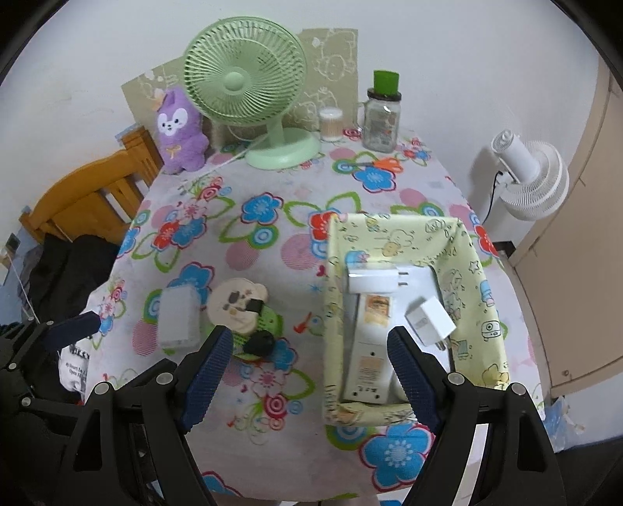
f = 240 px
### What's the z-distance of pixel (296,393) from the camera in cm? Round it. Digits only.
24

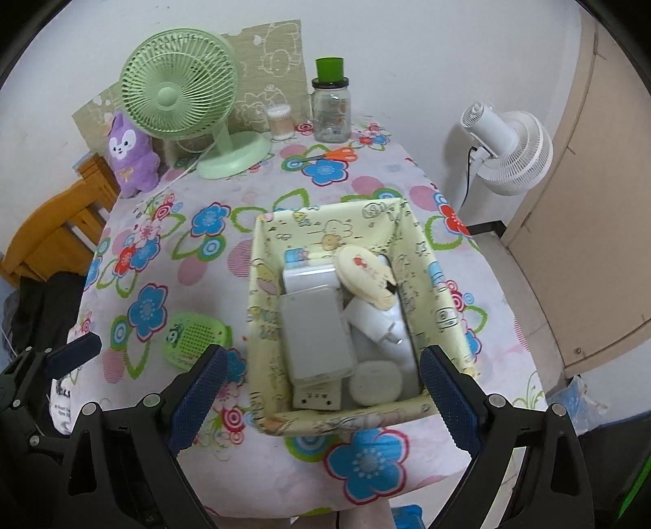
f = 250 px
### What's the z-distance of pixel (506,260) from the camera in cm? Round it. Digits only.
114

